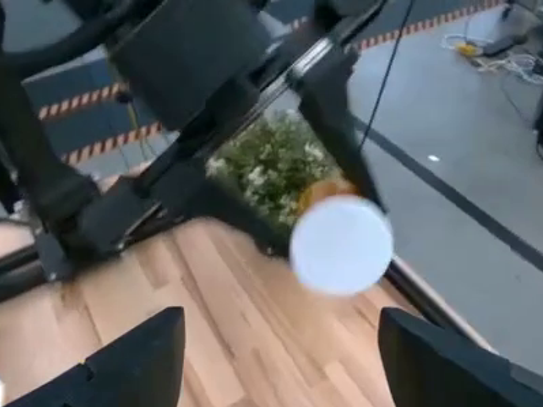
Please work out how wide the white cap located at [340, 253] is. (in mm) approximately 46 mm
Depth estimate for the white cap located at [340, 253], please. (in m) approximately 0.202 m
